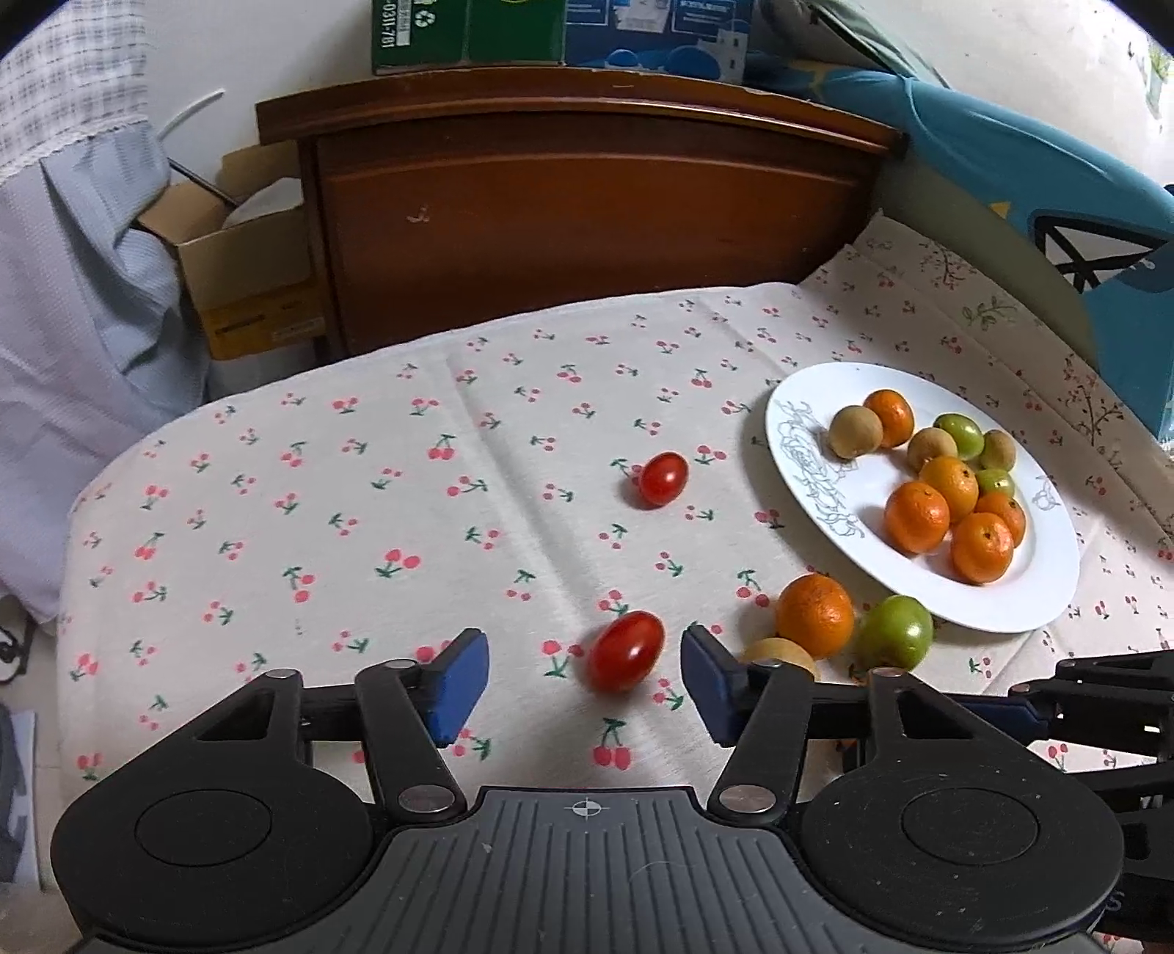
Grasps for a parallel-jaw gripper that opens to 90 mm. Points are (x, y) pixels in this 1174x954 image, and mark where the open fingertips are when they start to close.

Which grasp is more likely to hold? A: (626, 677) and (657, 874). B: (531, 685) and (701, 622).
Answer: B

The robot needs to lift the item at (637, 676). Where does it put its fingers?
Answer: [[576, 628], [677, 691]]

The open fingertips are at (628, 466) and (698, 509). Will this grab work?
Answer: Yes

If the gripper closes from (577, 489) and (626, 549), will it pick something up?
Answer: No

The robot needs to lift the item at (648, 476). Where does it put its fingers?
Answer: [[632, 464], [694, 512]]

